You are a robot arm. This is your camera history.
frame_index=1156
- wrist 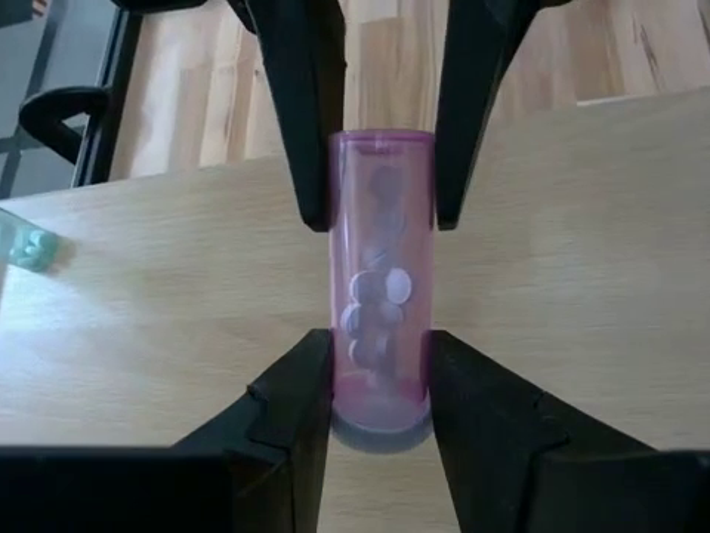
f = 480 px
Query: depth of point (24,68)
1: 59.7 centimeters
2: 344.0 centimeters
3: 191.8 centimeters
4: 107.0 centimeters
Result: 3
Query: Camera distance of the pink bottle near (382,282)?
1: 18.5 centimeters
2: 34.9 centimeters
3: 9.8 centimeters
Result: 3
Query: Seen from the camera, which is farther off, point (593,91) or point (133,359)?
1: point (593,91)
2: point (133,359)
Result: 1
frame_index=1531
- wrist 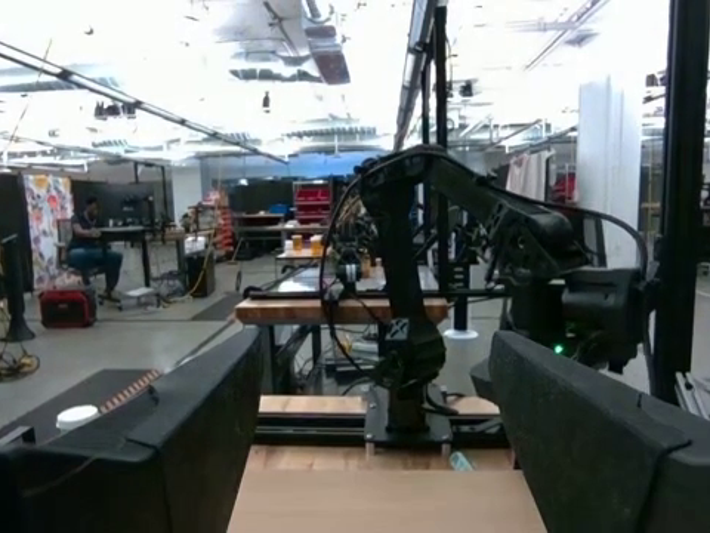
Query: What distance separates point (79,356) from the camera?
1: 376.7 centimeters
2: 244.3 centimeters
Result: 1
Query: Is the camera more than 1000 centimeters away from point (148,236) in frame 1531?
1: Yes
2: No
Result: 2
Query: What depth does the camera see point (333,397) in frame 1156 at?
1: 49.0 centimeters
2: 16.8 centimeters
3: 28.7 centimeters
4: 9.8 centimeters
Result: 4
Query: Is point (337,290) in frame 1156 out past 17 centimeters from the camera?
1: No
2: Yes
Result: 1
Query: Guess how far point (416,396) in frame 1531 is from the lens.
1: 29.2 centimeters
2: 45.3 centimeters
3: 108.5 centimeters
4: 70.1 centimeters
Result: 4
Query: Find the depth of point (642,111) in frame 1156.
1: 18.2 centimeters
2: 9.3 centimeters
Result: 1
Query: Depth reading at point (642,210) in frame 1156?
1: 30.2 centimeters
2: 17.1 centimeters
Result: 2
